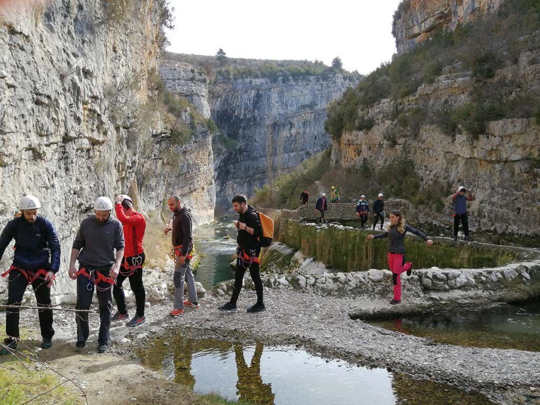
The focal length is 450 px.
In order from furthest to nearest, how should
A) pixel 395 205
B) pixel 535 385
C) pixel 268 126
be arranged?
1. pixel 268 126
2. pixel 395 205
3. pixel 535 385

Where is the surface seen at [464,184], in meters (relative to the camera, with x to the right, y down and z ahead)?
(8.60, -0.80, 19.66)

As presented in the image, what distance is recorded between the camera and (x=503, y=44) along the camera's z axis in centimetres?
2036

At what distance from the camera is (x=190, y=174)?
53594 mm

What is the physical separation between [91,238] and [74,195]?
8.16 meters

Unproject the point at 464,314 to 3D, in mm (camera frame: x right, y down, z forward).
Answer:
(3625, 2085, 8281)

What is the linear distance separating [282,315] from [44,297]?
11.4 feet

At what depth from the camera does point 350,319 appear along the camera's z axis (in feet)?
24.3

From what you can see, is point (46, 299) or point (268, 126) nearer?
point (46, 299)

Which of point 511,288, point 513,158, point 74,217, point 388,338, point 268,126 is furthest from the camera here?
point 268,126

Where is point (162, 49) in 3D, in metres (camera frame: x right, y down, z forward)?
(-7.26, -10.28, 29.97)

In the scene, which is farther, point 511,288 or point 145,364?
point 511,288

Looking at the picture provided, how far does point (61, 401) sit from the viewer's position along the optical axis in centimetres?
394

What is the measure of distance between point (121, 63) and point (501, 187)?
16.0 m

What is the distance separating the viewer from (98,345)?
5367mm

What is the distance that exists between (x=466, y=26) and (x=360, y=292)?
77.4ft

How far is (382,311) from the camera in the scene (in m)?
8.00

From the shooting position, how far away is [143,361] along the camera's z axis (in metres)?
5.26

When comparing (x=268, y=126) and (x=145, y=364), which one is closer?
(x=145, y=364)

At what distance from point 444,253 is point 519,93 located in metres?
9.61

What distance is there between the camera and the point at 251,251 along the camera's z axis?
7004 millimetres

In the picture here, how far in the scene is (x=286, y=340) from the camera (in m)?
6.11

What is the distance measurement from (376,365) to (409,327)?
2.38 metres
